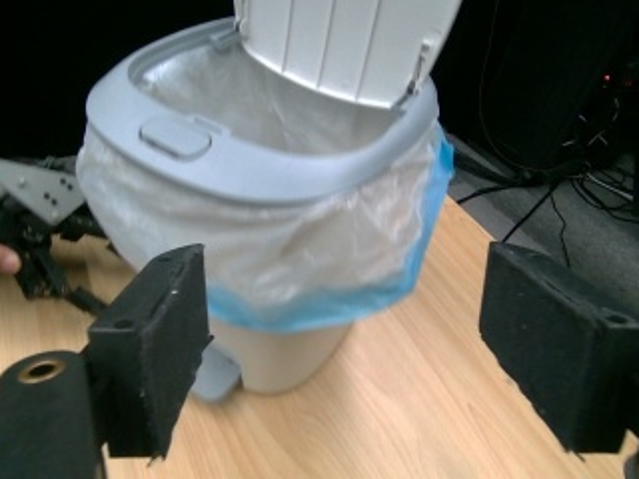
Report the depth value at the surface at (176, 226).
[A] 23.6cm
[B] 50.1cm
[A] 23.6cm
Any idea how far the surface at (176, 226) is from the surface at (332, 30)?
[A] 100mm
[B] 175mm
[B] 175mm
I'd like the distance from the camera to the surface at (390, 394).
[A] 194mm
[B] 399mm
[B] 399mm
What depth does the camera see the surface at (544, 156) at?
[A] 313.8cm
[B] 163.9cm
[B] 163.9cm
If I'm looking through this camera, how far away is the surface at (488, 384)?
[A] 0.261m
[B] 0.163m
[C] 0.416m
[C] 0.416m
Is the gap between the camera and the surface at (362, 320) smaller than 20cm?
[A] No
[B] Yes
[A] No
